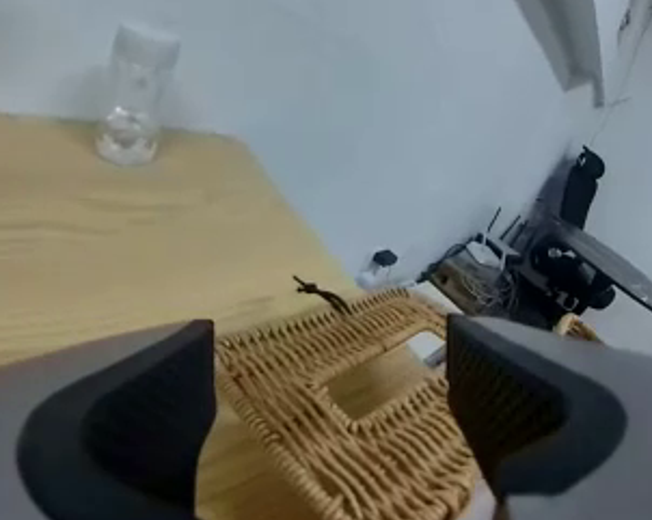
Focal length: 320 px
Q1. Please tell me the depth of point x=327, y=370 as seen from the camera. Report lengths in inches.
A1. ~6.9 in

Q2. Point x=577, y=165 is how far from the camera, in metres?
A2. ~1.686 m

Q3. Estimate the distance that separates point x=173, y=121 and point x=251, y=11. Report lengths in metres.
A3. ~0.192 m

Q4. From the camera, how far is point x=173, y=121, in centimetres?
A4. ~40.3 cm

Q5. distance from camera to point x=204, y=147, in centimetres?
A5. ~41.2 cm

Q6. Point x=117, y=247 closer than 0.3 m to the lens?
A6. yes

